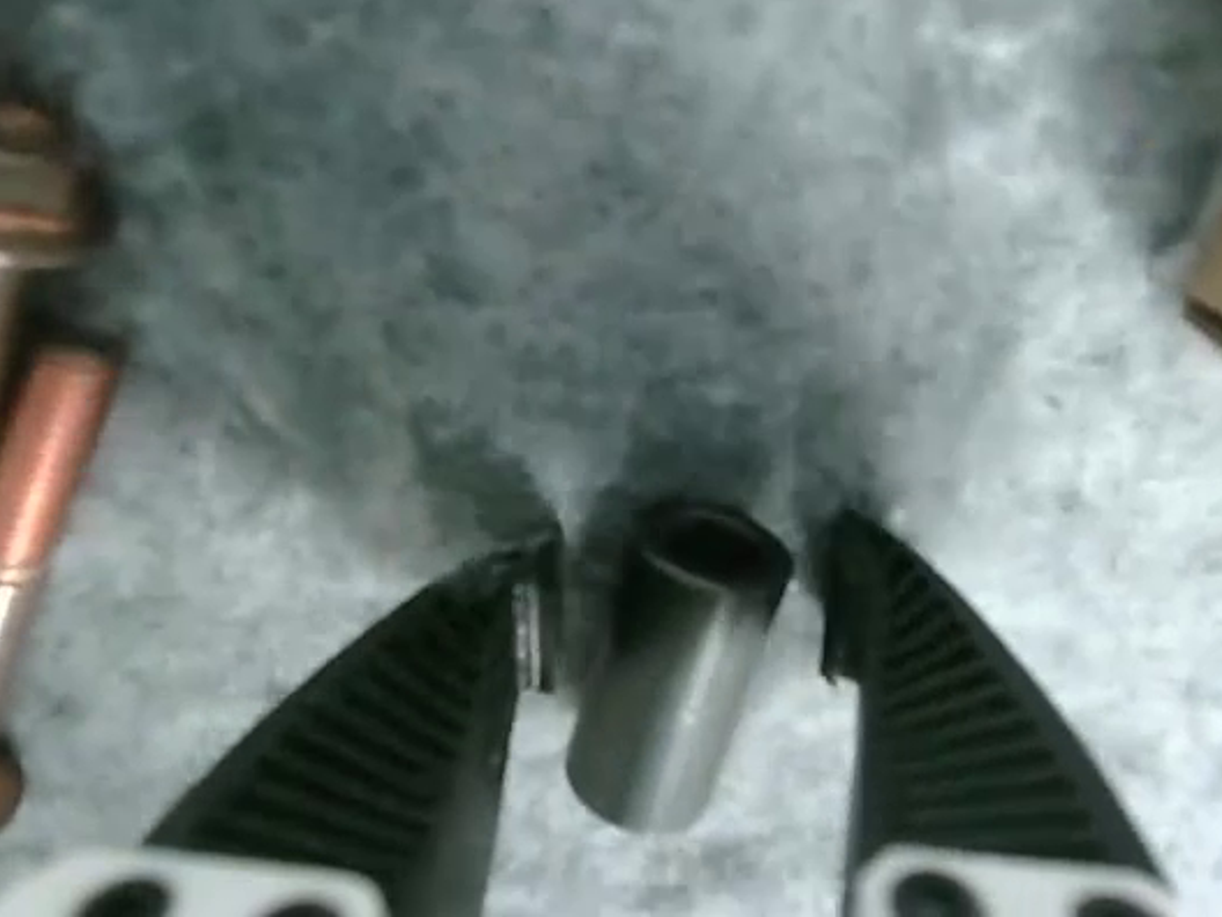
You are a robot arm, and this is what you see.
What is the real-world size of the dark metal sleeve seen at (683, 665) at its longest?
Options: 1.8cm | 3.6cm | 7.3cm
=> 3.6cm
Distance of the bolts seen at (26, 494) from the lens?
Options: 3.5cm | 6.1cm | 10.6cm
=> 10.6cm
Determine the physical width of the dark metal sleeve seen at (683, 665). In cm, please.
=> 1.5cm
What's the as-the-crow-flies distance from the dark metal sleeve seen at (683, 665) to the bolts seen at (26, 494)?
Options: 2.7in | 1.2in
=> 2.7in
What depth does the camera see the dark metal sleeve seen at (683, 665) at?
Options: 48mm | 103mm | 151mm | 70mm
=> 103mm
